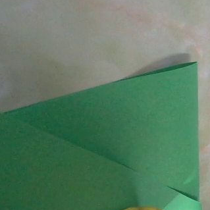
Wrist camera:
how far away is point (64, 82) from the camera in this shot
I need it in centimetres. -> 7 cm.
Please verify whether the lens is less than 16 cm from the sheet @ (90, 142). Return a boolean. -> True
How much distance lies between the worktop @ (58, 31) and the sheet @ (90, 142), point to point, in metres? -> 0.03 m.
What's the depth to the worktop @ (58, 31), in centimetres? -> 7 cm.
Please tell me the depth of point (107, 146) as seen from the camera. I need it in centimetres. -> 8 cm.
